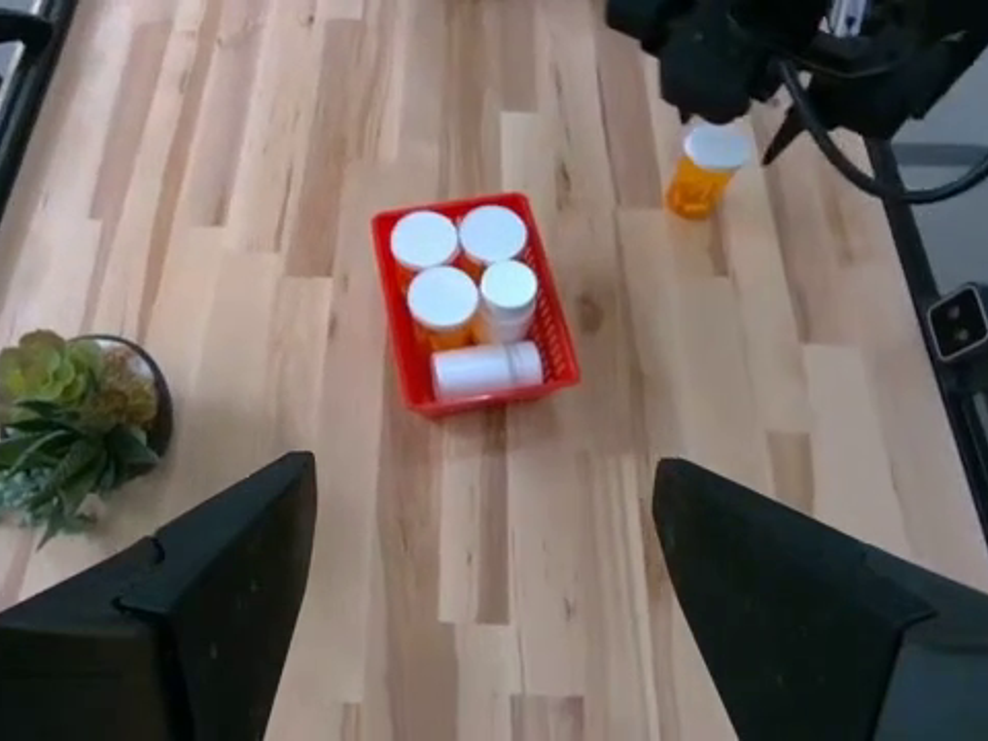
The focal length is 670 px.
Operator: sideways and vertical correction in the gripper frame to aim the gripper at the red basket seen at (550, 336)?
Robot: 6.6 centimetres right and 7.2 centimetres down.
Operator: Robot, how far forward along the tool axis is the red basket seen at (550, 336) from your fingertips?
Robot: About 33.3 centimetres.
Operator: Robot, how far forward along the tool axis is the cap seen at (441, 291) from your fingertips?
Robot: About 32.8 centimetres.
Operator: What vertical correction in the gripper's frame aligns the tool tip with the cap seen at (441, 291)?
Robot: 4.0 centimetres down.
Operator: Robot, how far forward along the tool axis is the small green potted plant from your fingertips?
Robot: About 23.5 centimetres.
